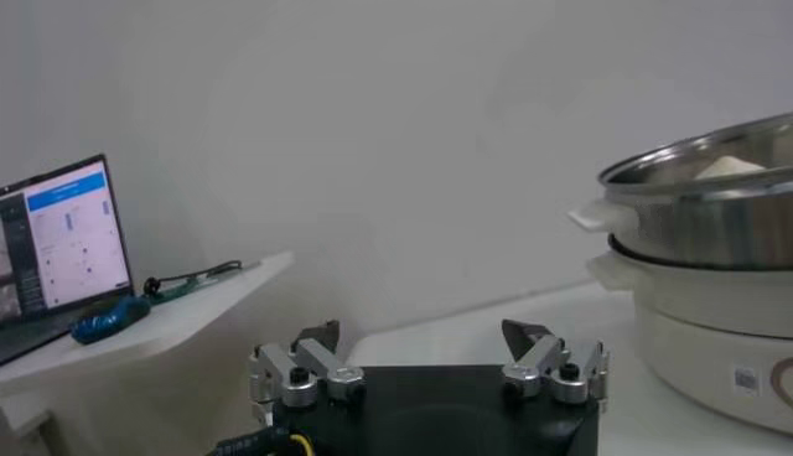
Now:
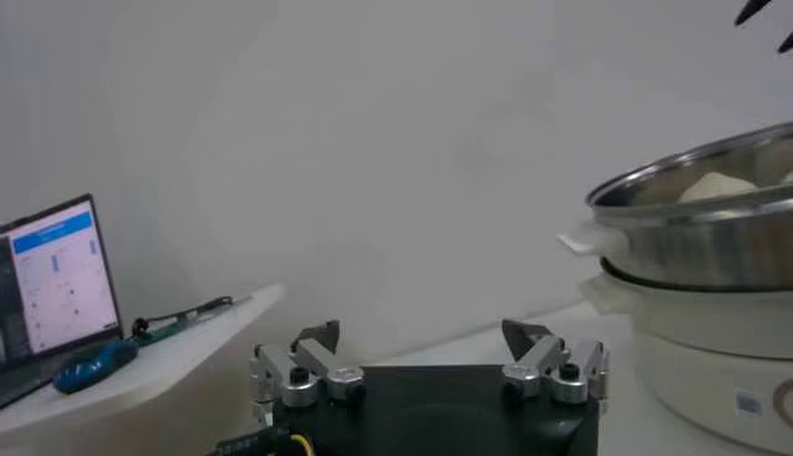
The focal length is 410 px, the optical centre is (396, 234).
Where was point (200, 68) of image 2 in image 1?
[214, 32]
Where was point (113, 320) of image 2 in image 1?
[125, 279]
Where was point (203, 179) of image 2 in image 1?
[215, 144]
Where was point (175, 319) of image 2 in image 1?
[185, 280]
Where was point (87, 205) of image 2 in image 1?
[100, 165]
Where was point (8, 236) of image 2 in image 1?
[22, 192]
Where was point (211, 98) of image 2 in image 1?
[224, 63]
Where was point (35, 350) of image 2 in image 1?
[49, 305]
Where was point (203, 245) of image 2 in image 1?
[213, 211]
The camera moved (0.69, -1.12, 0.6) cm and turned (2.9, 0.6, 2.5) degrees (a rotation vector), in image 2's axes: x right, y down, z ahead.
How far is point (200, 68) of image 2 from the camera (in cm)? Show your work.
Match in image 1: (214, 32)
Lens distortion: small
Corrected for the turn = (214, 32) rotated by (-2.9, -0.6, -2.5) degrees = (205, 64)
Disparity in x = 205 - 200 = 5 px, too small to triangulate
Depth by eye ≈ 74.3 cm
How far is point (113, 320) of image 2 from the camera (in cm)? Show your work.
Match in image 1: (125, 279)
Lens distortion: small
Corrected for the turn = (125, 279) rotated by (-2.9, -0.6, -2.5) degrees = (119, 313)
Disparity in y = 313 - 320 = -7 px, too small to triangulate
Depth by eye ≈ 66.2 cm
